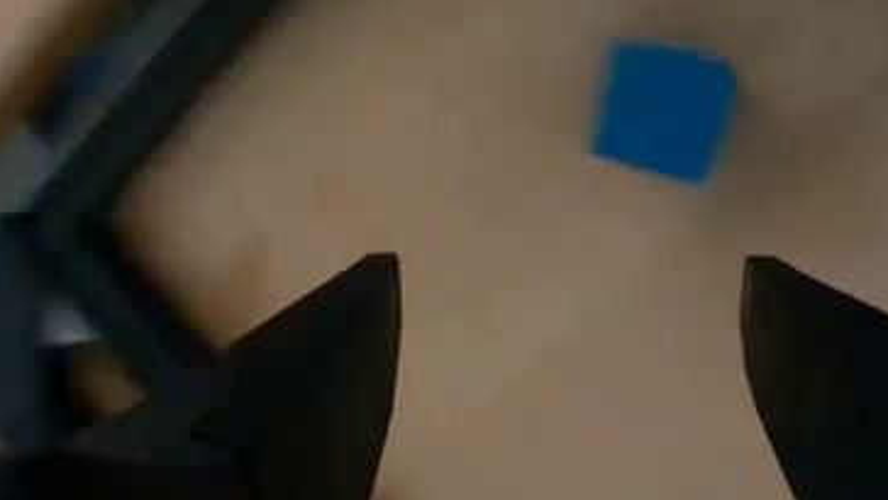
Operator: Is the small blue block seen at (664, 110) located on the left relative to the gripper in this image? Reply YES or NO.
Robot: NO
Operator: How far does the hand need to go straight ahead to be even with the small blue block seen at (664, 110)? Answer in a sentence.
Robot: Ignoring sideways offset, the small blue block seen at (664, 110) is ahead of the fingertips along the gripper's axis by 9.6 cm.
